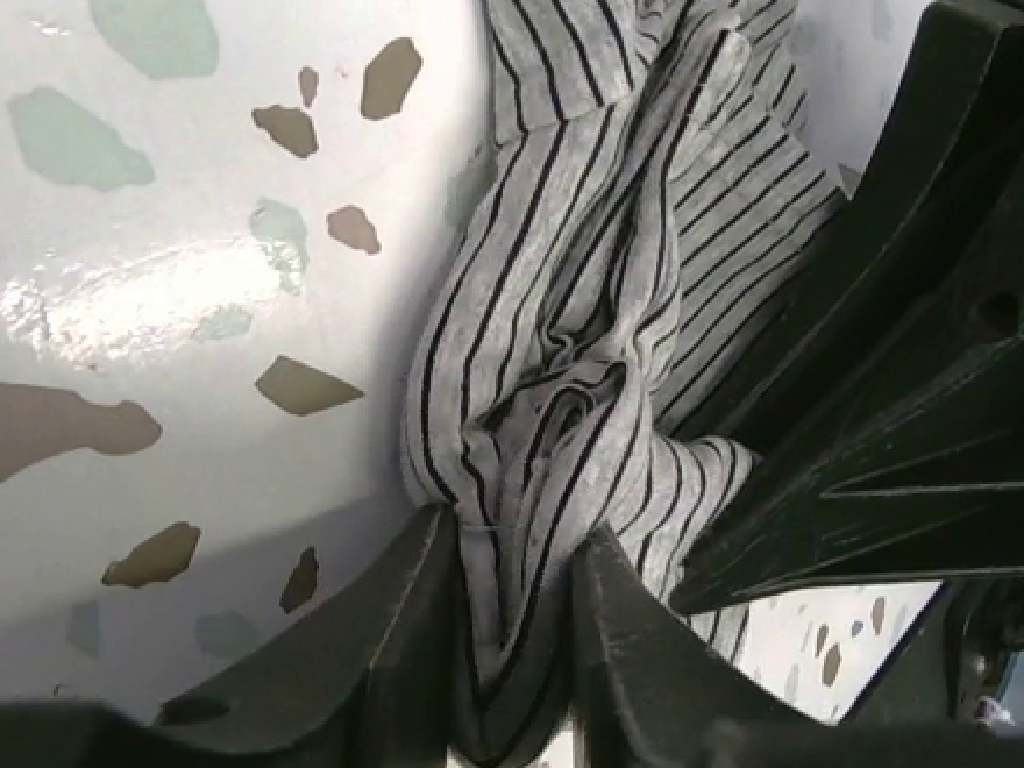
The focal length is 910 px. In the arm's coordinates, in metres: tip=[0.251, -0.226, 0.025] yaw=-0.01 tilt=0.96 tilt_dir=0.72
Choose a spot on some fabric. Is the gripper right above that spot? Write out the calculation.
Fabric: pixel (645, 222)
Spot straight below the gripper: (514, 529)
Gap right in the picture ~ 0.031 m
Gap up in the picture ~ 0.048 m
Picture right, in the arm's axes = (cos(yaw), sin(yaw)) = (cos(-0.01), sin(-0.01)) = (1.000, -0.010)
Picture up, in the arm's axes = (-sin(yaw), cos(yaw)) = (0.010, 1.000)
Move = gap right * picture right + gap up * picture up = 0.031 * (1.000, -0.010) + 0.048 * (0.010, 1.000) = (0.031, 0.048) m
Target = tip + move = (0.251, -0.226) + (0.031, 0.048) = (0.282, -0.178) m
Length of the move = sqrt(0.031**2 + 0.048**2) = 0.057 m
Lined up (within 0.02 m)? 0.057 >= 0.02, so no
